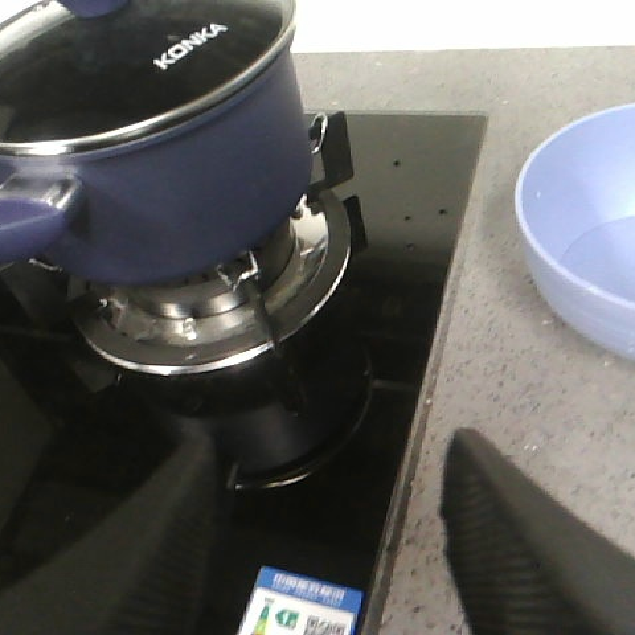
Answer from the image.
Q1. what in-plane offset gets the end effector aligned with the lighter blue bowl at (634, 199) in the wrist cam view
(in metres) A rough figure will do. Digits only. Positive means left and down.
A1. (-0.17, 0.00)

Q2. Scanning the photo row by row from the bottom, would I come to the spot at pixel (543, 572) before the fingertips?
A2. yes

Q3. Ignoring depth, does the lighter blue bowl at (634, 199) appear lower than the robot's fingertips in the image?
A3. no

